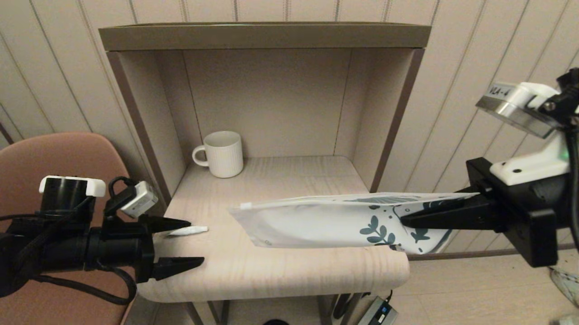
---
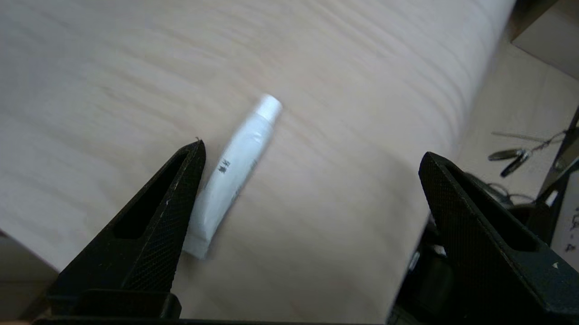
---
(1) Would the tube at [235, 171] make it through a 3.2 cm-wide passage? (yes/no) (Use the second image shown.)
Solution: yes
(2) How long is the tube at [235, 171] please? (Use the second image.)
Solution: approximately 7.7 cm
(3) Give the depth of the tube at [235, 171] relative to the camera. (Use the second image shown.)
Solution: approximately 12.2 cm
